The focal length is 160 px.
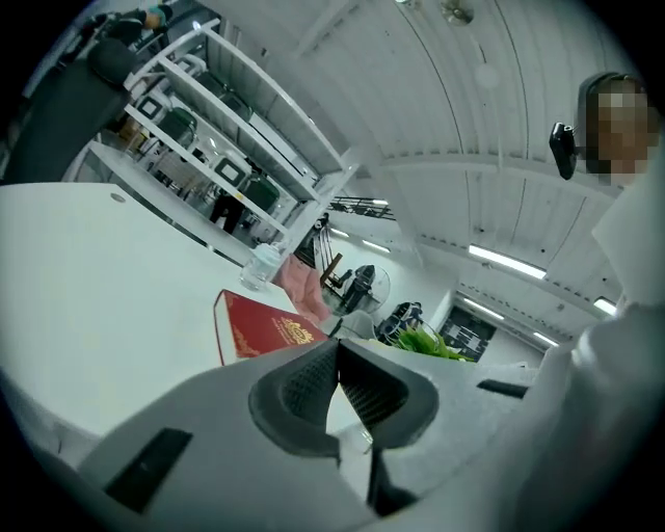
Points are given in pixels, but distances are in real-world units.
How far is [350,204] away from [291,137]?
4891 millimetres

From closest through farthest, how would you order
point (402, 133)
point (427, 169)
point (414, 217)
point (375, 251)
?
point (402, 133)
point (427, 169)
point (414, 217)
point (375, 251)

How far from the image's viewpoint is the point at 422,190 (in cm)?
227.0

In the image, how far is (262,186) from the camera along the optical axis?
116.8 cm

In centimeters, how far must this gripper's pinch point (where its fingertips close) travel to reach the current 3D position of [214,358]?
20.7

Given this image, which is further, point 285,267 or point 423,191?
point 423,191

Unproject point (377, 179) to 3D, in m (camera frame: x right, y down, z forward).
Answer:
(0.685, -1.360, 2.329)

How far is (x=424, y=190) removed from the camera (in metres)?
2.235

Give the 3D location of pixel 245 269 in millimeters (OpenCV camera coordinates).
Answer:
(-286, 22, 459)

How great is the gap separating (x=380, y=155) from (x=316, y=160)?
1170 millimetres

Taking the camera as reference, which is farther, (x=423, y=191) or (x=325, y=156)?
(x=423, y=191)

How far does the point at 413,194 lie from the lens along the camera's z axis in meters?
2.509

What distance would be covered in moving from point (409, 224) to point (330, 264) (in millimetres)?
2514

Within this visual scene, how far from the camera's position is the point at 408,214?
9.751ft

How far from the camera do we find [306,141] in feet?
4.434

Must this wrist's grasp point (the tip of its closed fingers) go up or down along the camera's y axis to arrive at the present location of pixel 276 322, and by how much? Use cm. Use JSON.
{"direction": "down", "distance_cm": 7.2}

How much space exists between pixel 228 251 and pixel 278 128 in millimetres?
1418

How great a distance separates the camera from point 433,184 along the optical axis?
6.530ft

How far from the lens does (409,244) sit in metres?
3.688

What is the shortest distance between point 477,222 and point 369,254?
350.9cm

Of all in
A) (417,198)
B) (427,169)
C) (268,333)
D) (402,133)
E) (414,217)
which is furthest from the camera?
(414,217)

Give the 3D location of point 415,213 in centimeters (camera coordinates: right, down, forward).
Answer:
(162.1, -100.5, 292.1)

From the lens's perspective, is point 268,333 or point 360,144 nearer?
point 268,333

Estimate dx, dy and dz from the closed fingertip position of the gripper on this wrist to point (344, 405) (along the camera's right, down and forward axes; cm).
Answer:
(0.9, 22.4, 13.1)

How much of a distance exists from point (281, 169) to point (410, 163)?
1630 millimetres

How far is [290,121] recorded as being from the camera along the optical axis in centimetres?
114.3

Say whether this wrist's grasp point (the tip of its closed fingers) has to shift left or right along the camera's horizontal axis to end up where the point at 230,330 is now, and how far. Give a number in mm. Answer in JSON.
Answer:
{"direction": "left", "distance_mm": 159}
